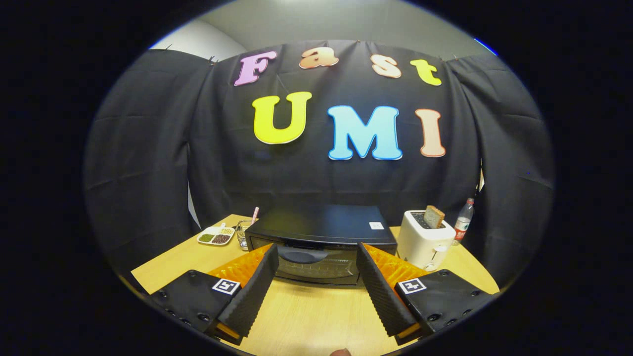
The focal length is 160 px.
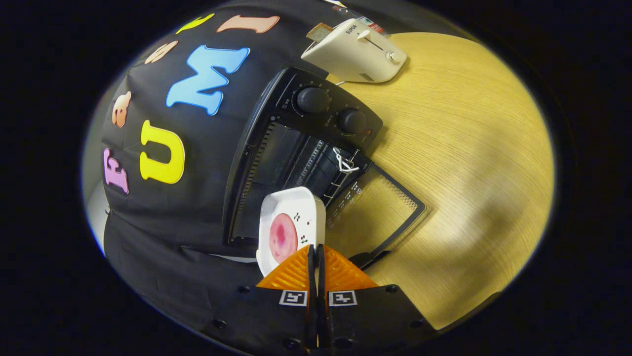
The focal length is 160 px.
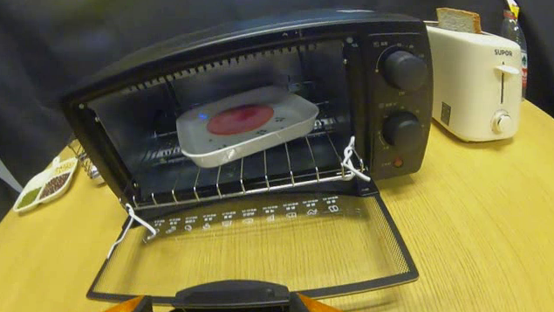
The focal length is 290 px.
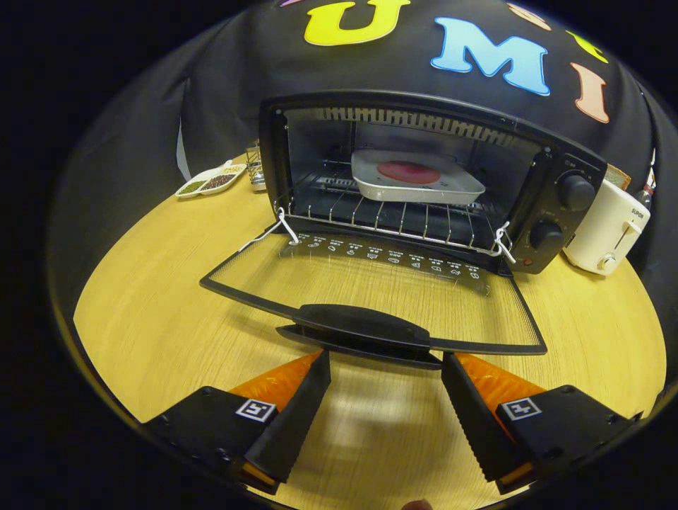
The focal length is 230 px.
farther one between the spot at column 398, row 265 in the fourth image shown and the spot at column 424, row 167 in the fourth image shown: The spot at column 424, row 167 in the fourth image shown
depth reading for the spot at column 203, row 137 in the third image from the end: 52 centimetres
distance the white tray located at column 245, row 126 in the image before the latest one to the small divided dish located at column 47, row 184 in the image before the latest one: 43 centimetres
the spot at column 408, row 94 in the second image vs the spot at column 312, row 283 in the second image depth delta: 12 centimetres
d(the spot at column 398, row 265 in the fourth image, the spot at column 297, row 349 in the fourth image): 13 centimetres
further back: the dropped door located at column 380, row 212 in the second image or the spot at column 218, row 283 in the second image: The spot at column 218, row 283 in the second image
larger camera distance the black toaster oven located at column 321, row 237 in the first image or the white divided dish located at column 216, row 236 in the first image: The white divided dish
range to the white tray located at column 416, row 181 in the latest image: 24 centimetres
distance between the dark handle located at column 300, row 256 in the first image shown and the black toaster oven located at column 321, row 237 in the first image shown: 6 centimetres
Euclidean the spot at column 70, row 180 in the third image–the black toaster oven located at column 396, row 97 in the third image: 52 centimetres
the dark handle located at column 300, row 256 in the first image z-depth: 26 centimetres
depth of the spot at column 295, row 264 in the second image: 10 centimetres
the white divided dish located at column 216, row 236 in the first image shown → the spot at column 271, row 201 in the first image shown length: 39 centimetres
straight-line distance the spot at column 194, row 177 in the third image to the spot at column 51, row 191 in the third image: 33 centimetres
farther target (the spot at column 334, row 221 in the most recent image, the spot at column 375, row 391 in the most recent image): The spot at column 334, row 221 in the most recent image
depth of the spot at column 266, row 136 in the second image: 17 centimetres
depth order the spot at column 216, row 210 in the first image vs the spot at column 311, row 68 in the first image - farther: The spot at column 216, row 210 in the first image
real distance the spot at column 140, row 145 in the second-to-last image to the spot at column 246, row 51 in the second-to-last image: 19 centimetres
